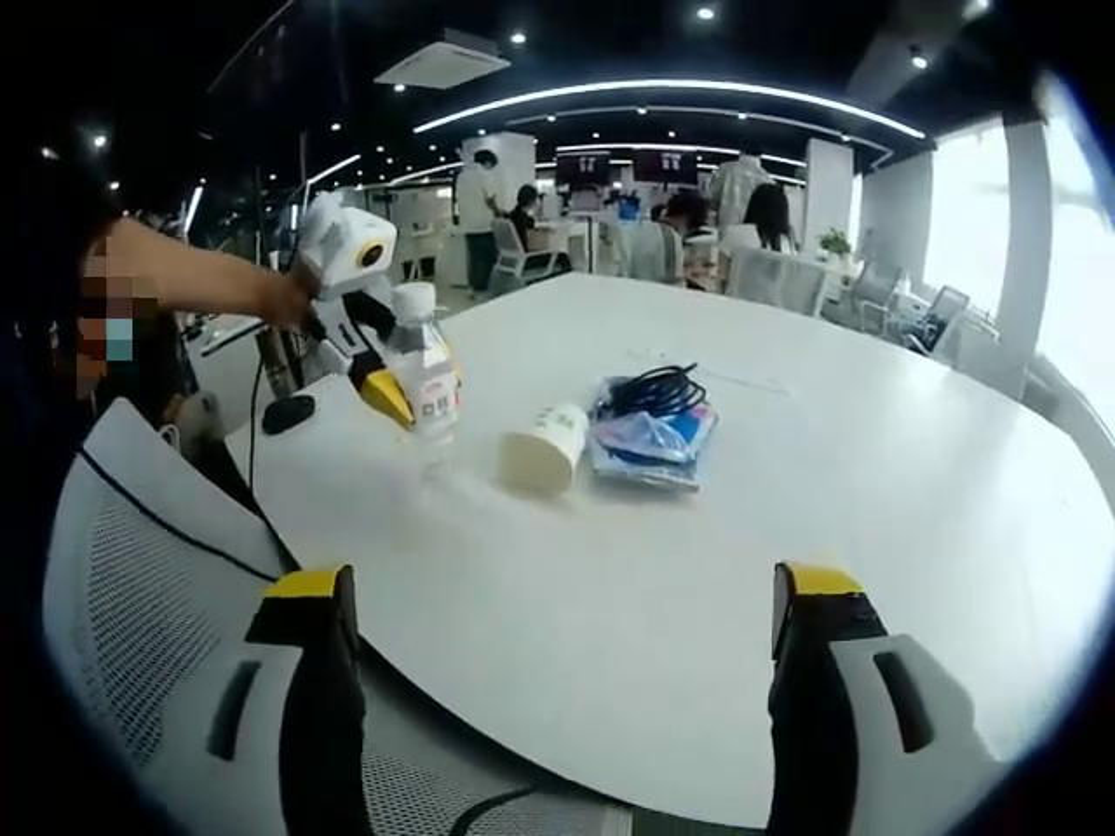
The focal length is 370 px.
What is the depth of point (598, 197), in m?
3.188
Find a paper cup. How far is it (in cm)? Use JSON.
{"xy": [544, 446], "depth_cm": 32.1}
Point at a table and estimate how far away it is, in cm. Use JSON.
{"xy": [732, 577], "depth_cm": 25.0}
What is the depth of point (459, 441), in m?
0.417
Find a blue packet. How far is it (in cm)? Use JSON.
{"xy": [652, 441], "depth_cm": 36.2}
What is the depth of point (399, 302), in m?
0.240
